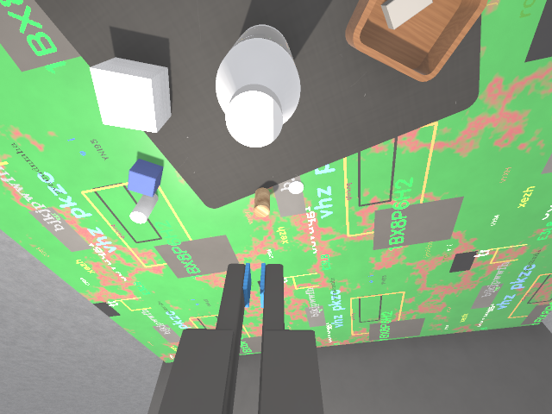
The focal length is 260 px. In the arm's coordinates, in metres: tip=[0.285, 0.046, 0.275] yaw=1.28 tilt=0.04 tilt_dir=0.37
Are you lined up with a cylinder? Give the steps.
Cylinder: pixel (261, 203)
Going straight down, the gripper lands at: (264, 111)
Offset right in the image ~ -0.006 m
Offset up in the image ~ -0.110 m
Image right, in the arm's axes = (cos(yaw), sin(yaw)) = (cos(1.28), sin(1.28)) = (0.287, 0.958)
Image up, in the arm's axes = (-sin(yaw), cos(yaw)) = (-0.958, 0.287)
Move = offset right * image right + offset up * image up = -0.006 * (0.287, 0.958) + (-0.110) * (-0.958, 0.287) = (0.104, -0.037) m
Goal = tip + move = (0.285, 0.046) + (0.104, -0.037) = (0.389, 0.009) m
Length of the move = sqrt(0.104**2 + (-0.037)**2) = 0.110 m
Lined up (within 0.02 m)? 0.110 >= 0.02, so no
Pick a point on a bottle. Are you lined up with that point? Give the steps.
Bottle: pixel (255, 101)
Going straight down, the gripper lands at: (264, 111)
Offset right in the image ~ 0.000 m
Offset up in the image ~ 0.067 m
Image right, in the arm's axes = (cos(yaw), sin(yaw)) = (cos(1.28), sin(1.28)) = (0.287, 0.958)
Image up, in the arm's axes = (-sin(yaw), cos(yaw)) = (-0.958, 0.287)
Move = offset right * image right + offset up * image up = 0.000 * (0.287, 0.958) + 0.067 * (-0.958, 0.287) = (-0.064, 0.019) m
Goal = tip + move = (0.285, 0.046) + (-0.064, 0.019) = (0.221, 0.065) m
Length of the move = sqrt((-0.064)**2 + 0.019**2) = 0.067 m
Lined up (within 0.02 m)? 0.067 >= 0.02, so no
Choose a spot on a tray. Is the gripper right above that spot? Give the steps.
Tray: pixel (415, 36)
Going straight down, the gripper lands at: (264, 111)
Offset right in the image ~ 0.154 m
Offset up in the image ~ 0.077 m
Image right, in the arm's axes = (cos(yaw), sin(yaw)) = (cos(1.28), sin(1.28)) = (0.287, 0.958)
Image up, in the arm's axes = (-sin(yaw), cos(yaw)) = (-0.958, 0.287)
Move = offset right * image right + offset up * image up = 0.154 * (0.287, 0.958) + 0.077 * (-0.958, 0.287) = (-0.030, 0.170) m
Goal = tip + move = (0.285, 0.046) + (-0.030, 0.170) = (0.255, 0.216) m
Length of the move = sqrt((-0.030)**2 + 0.170**2) = 0.173 m
Lined up (within 0.02 m)? 0.173 >= 0.02, so no
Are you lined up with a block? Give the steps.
Block: pixel (132, 94)
Going straight down, the gripper lands at: (264, 111)
Offset right in the image ~ -0.125 m
Offset up in the image ~ 0.035 m
Image right, in the arm's axes = (cos(yaw), sin(yaw)) = (cos(1.28), sin(1.28)) = (0.287, 0.958)
Image up, in the arm's axes = (-sin(yaw), cos(yaw)) = (-0.958, 0.287)
Move = offset right * image right + offset up * image up = -0.125 * (0.287, 0.958) + 0.035 * (-0.958, 0.287) = (-0.069, -0.110) m
Goal = tip + move = (0.285, 0.046) + (-0.069, -0.110) = (0.216, -0.064) m
Length of the move = sqrt((-0.069)**2 + (-0.110)**2) = 0.130 m
Lined up (within 0.02 m)? 0.130 >= 0.02, so no
